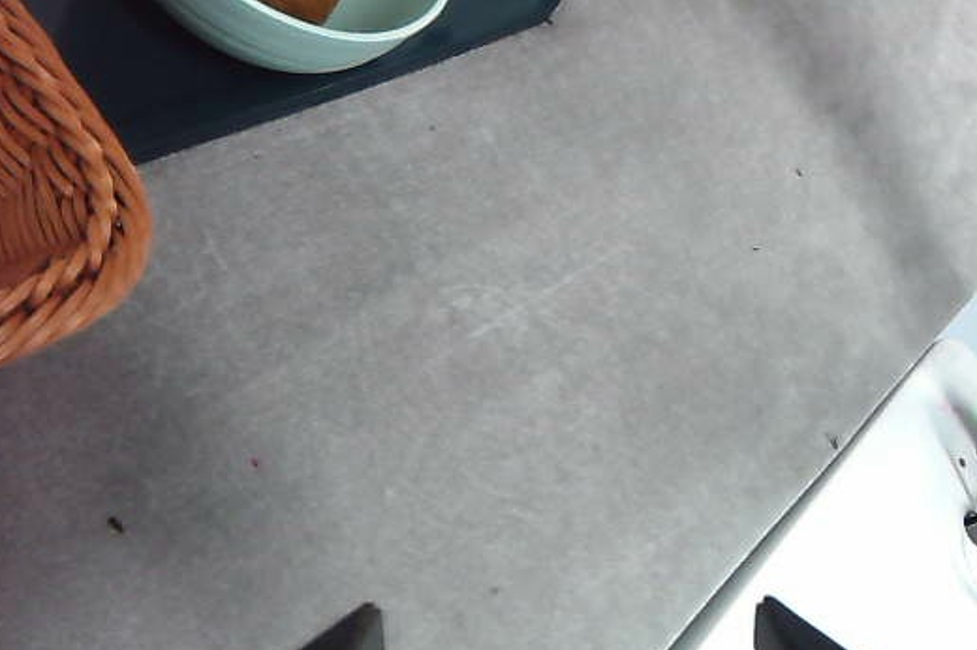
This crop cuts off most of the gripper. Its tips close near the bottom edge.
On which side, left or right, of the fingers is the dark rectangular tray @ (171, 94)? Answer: left
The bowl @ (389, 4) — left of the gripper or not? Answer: yes
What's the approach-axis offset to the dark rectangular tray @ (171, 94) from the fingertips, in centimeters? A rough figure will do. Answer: 21 centimeters
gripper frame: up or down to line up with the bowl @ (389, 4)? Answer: up
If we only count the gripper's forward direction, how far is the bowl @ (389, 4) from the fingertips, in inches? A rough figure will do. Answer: 10 inches
